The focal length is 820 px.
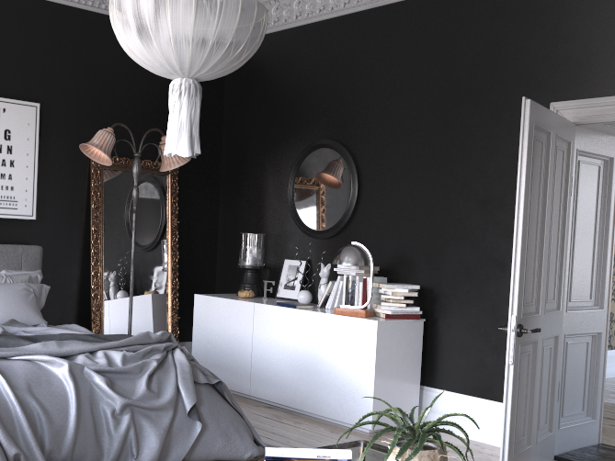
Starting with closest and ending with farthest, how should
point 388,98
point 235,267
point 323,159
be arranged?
1. point 388,98
2. point 323,159
3. point 235,267

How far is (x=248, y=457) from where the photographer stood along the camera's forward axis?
523 centimetres

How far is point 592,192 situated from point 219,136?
4066 millimetres

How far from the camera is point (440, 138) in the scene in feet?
21.9

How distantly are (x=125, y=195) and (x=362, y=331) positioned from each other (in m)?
2.97

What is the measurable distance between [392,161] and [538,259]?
2039mm

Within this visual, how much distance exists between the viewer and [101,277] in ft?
25.1

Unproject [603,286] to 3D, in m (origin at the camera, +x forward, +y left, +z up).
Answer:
(6.26, -2.23, -0.43)

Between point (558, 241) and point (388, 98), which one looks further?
point (388, 98)

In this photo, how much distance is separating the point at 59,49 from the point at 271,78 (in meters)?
2.07

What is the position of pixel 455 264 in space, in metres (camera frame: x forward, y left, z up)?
(6.50, -1.16, -0.27)

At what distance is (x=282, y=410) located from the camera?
6888 mm

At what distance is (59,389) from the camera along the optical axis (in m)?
4.64

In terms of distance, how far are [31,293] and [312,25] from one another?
11.8 ft

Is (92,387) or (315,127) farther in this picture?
(315,127)

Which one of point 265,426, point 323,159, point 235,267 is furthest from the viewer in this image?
point 235,267

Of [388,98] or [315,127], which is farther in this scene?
[315,127]

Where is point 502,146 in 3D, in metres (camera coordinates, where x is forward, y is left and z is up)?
(6.24, -1.46, 0.63)

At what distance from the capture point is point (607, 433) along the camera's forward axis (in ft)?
22.2

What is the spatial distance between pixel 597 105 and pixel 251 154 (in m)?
3.73

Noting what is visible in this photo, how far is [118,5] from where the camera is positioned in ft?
12.6

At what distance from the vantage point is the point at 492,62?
6351mm

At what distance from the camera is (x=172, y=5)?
3708 mm
